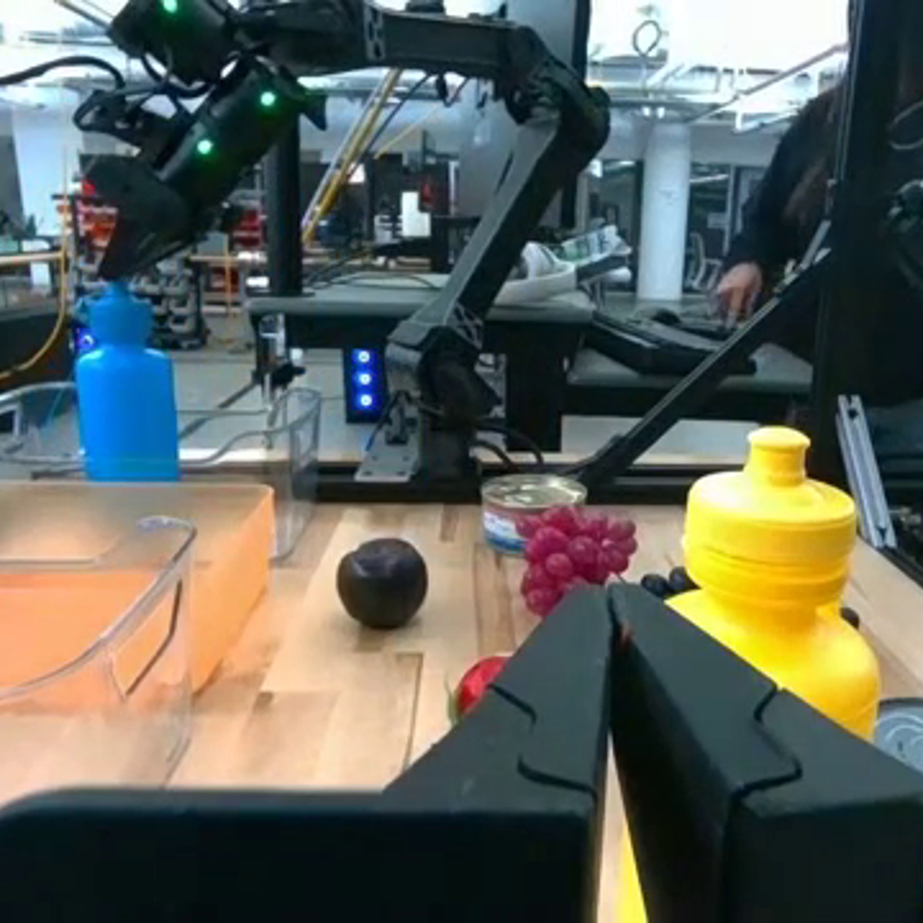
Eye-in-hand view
1. Tell me if the dark fruit near x=380, y=567 is wider than 4 in. Return a boolean.
false
2. Is the can near x=516, y=496 nearer to the camera than the dark fruit near x=380, y=567, or the other way round?
the dark fruit
